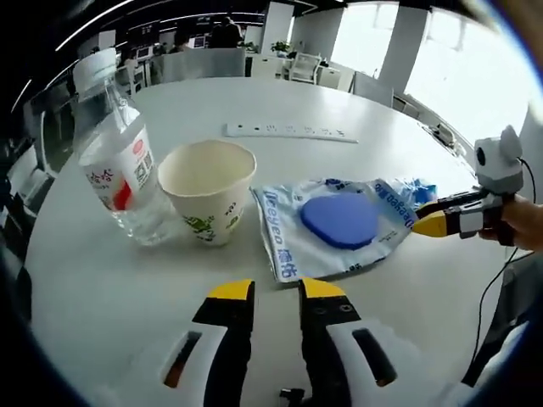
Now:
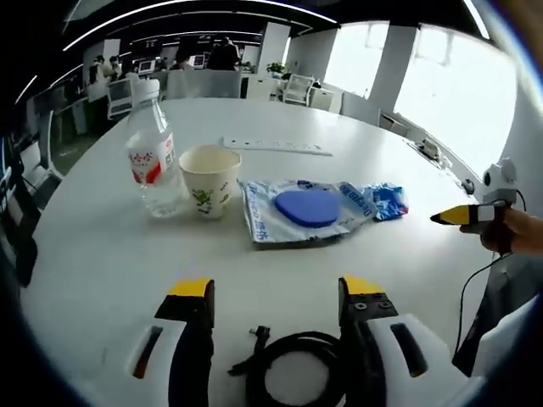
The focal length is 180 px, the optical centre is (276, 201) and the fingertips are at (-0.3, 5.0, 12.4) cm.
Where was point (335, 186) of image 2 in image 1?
[370, 185]
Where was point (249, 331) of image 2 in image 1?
[281, 392]
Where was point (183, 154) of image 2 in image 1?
[165, 160]
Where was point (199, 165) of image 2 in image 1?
[190, 181]
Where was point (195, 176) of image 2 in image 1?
[185, 200]
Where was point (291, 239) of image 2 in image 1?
[326, 272]
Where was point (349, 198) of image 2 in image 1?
[388, 204]
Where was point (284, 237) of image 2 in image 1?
[318, 270]
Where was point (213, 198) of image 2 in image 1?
[215, 225]
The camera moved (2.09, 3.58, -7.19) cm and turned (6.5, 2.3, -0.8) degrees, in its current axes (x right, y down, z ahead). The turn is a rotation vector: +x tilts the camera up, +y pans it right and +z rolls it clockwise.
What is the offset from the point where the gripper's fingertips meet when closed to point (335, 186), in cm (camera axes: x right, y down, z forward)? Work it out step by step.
Same point in image 1: (370, 185)
Lens distortion: too large to triangulate
Estimated depth ≈ 32.5 cm
Right of the camera ≈ 11.1 cm
Down from the camera ≈ -2.9 cm
Offset = (right, down, depth) − fingertips = (11.1, -2.9, 32.5) − (-0.3, 5.0, 12.4) = (11.4, -7.9, 20.1) cm
If I closed now, would that point be between the fingertips? no
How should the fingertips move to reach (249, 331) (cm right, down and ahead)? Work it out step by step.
Same point in image 1: (281, 392)
Lens distortion: too large to triangulate
Estimated depth ≈ 13.5 cm
Right of the camera ≈ -2.5 cm
Down from the camera ≈ 12.2 cm
Offset = (right, down, depth) − fingertips = (-2.5, 12.2, 13.5) − (-0.3, 5.0, 12.4) = (-2.2, 7.2, 1.1) cm
If I closed now, would that point be between the fingertips? no
